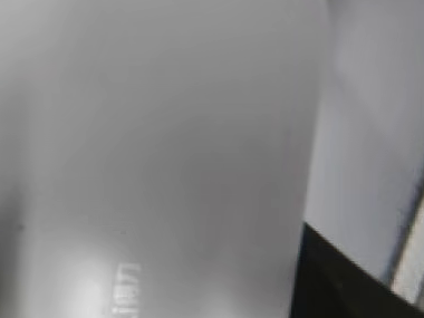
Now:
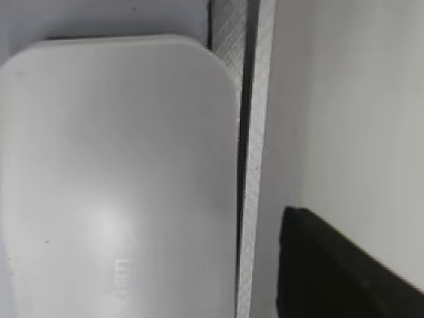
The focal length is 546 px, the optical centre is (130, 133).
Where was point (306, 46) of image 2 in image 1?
out of view
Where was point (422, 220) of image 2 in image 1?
out of view
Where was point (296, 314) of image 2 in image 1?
on the gripper
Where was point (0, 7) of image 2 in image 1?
out of view
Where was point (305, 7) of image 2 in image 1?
out of view
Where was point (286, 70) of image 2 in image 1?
out of view
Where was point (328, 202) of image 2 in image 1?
out of view
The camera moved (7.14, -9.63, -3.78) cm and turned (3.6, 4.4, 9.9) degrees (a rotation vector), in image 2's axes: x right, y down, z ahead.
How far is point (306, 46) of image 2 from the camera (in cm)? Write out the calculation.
Same point in image 1: out of view, so can't triangulate
Depth by eye ≈ 16.0 cm
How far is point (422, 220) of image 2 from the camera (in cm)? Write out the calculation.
Same point in image 1: out of view, so can't triangulate
Depth by eye ≈ 18.4 cm
